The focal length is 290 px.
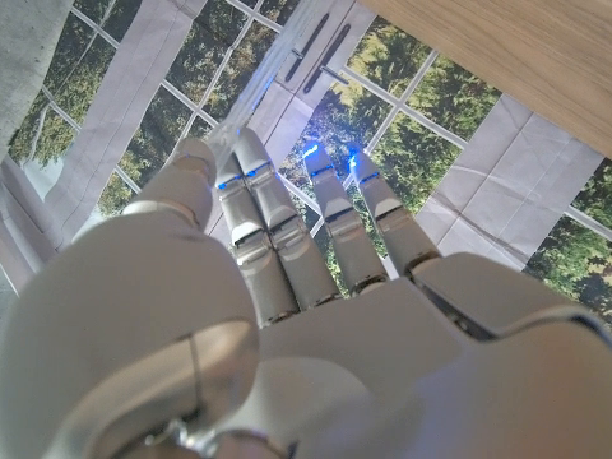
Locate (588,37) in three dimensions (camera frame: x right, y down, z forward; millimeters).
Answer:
(267, -166, 262)

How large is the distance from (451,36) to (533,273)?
0.312m

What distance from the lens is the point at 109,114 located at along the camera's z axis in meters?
0.652

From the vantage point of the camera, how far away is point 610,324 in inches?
13.07

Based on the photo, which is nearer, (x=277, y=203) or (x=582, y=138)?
(x=277, y=203)

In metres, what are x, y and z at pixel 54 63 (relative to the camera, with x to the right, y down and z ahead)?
(-0.631, -0.384, 0.754)

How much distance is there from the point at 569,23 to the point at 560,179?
180 millimetres

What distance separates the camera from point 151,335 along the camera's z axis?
4.2 cm

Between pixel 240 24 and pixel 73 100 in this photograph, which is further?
pixel 73 100

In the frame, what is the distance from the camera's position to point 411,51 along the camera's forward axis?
44.5 cm

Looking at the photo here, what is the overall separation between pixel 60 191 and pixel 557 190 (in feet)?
3.162

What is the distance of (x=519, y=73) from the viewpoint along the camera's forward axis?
0.350 m

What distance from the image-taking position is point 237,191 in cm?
13.8

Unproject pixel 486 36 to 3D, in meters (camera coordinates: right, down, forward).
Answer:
(0.220, -0.216, 0.342)

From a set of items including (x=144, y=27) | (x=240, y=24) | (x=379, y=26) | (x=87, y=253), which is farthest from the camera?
(x=144, y=27)

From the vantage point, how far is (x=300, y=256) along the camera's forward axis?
0.121 metres

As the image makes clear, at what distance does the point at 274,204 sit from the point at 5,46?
96.4 cm

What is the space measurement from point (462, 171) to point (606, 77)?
0.529ft

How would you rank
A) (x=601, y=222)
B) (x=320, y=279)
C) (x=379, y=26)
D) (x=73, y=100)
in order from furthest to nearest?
(x=73, y=100) > (x=379, y=26) > (x=601, y=222) > (x=320, y=279)

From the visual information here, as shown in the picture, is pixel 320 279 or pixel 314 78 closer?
pixel 320 279

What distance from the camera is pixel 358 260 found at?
11.6cm

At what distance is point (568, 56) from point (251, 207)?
0.370 m

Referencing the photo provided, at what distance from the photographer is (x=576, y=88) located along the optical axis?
31.0 cm
